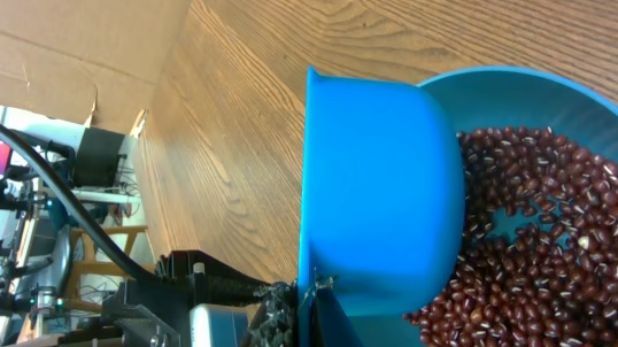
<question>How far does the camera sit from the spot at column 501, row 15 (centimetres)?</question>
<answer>27.5 centimetres</answer>
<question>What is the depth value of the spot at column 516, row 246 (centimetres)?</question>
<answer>19.7 centimetres</answer>
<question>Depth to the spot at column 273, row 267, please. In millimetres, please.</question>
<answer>429 millimetres</answer>
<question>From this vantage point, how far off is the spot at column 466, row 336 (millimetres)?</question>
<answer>204 millimetres</answer>
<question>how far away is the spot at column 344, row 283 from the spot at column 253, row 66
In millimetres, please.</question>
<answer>485 millimetres</answer>
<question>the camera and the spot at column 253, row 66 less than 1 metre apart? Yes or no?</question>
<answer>yes</answer>
